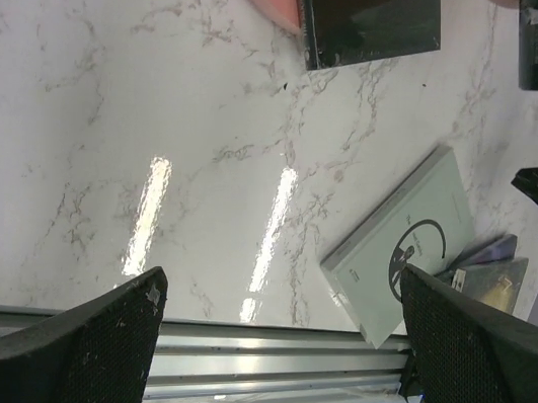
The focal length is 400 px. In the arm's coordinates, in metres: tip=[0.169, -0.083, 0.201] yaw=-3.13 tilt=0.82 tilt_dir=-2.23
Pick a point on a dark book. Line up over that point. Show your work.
Dark book: at (362, 17)
Going straight down, the gripper lands at: (144, 189)
Gap right in the picture: about 0.171 m
Gap up in the picture: about 0.130 m
Picture right, in the arm's axes = (cos(yaw), sin(yaw)) = (cos(-3.13), sin(-3.13)) = (-1.000, -0.012)
Picture up, in the arm's axes = (-sin(yaw), cos(yaw)) = (0.012, -1.000)
Move = gap right * picture right + gap up * picture up = 0.171 * (-1.000, -0.012) + 0.130 * (0.012, -1.000) = (-0.169, -0.132) m
New position = tip + move = (0.169, -0.083) + (-0.169, -0.132) = (0.000, -0.215) m
Distance to move = sqrt((-0.169)^2 + (-0.132)^2) = 0.214 m
Lined up to begin with (within 0.02 m)? 0.214 >= 0.02, so no
